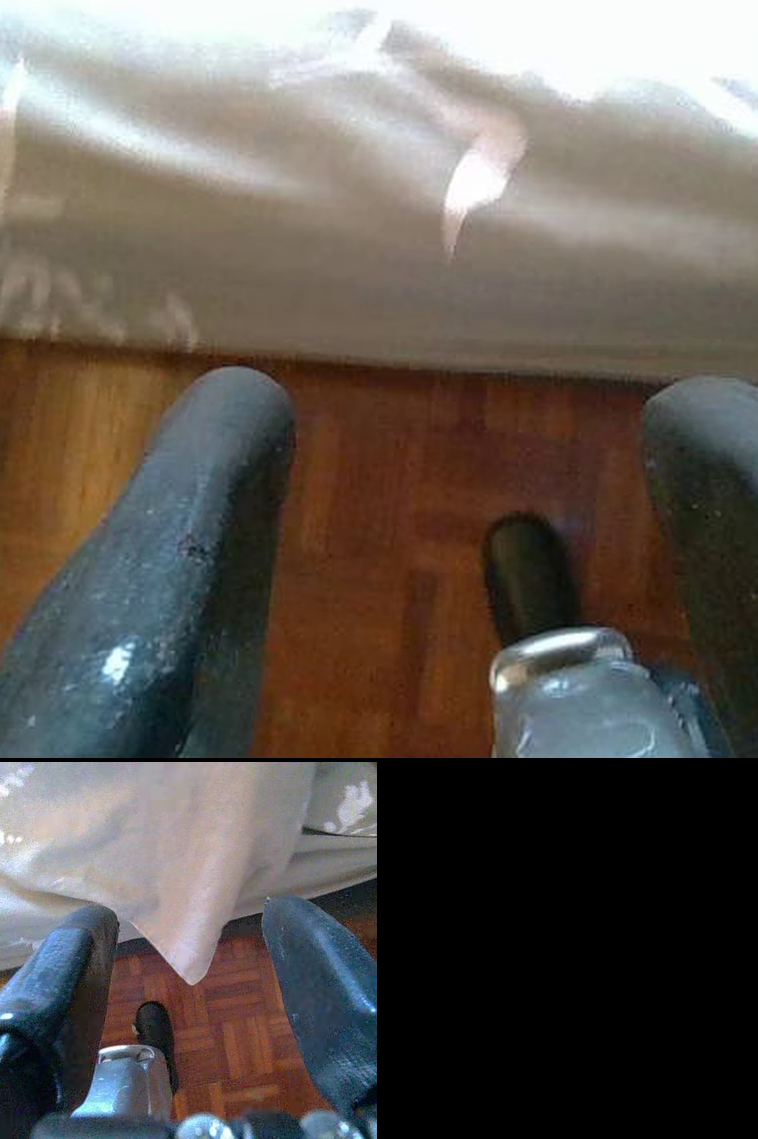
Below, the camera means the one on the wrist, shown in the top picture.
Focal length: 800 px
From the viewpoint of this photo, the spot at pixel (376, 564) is 72.4 cm away.
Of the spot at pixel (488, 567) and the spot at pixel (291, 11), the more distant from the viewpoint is the spot at pixel (488, 567).
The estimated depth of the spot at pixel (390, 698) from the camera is 72.6 cm.
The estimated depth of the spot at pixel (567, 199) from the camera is 27.4 cm.
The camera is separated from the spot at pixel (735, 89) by 25.7 cm.
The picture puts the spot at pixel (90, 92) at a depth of 29.5 cm.
